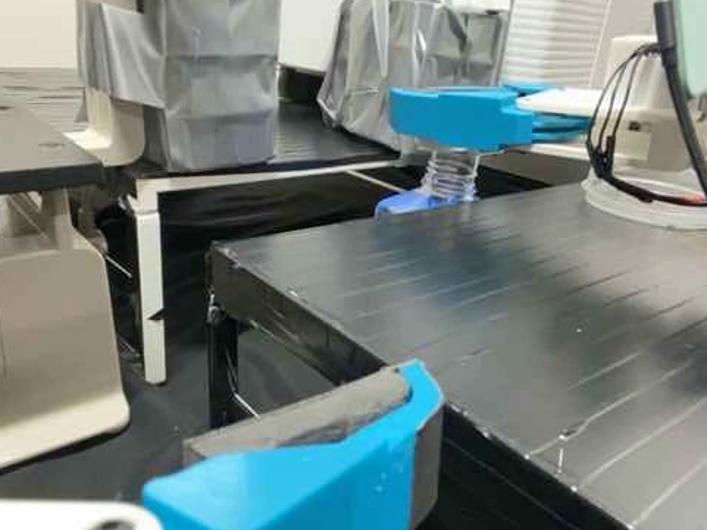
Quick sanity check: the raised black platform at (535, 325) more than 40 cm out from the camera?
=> no
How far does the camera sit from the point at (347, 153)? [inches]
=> It's 20 in away.
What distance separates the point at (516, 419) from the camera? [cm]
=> It's about 20 cm away.
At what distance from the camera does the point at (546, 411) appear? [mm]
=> 204 mm or so.
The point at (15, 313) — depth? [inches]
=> Close to 14 in.
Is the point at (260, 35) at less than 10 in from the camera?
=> no
